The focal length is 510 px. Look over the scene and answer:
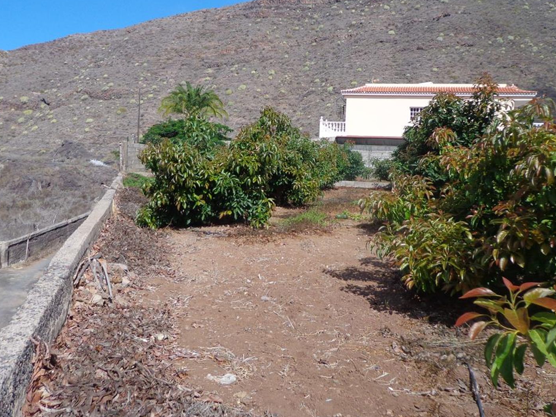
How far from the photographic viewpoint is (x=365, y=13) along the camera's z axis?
57.8 m

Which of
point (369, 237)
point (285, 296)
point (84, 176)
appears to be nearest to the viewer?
point (285, 296)

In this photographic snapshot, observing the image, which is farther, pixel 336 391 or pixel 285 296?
pixel 285 296

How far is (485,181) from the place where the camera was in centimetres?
503

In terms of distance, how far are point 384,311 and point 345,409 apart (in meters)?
2.11

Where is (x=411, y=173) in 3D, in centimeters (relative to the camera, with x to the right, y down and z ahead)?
(292, -77, 1142)

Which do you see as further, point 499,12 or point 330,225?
point 499,12

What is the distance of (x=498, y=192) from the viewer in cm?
511

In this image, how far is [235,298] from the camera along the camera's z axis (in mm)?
5997

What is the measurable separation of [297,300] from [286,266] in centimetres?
156

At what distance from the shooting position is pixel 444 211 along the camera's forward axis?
19.7 feet

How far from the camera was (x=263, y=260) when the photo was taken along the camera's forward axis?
7774 millimetres

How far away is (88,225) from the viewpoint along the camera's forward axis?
318 inches

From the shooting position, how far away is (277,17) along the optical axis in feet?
202

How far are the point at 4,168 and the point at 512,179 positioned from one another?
25.0 metres

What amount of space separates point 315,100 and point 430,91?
15.0 meters

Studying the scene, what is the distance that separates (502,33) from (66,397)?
5005 centimetres

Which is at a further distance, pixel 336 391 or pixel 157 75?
pixel 157 75

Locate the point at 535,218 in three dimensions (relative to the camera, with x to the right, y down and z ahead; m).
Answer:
(2.13, 0.08, 4.40)

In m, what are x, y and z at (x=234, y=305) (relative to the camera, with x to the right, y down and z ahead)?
(-0.48, 1.07, 5.73)

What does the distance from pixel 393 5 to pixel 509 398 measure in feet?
198

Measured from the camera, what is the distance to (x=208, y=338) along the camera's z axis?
4771 mm

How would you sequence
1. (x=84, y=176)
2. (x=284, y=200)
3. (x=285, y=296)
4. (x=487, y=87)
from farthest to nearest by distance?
(x=84, y=176)
(x=284, y=200)
(x=487, y=87)
(x=285, y=296)
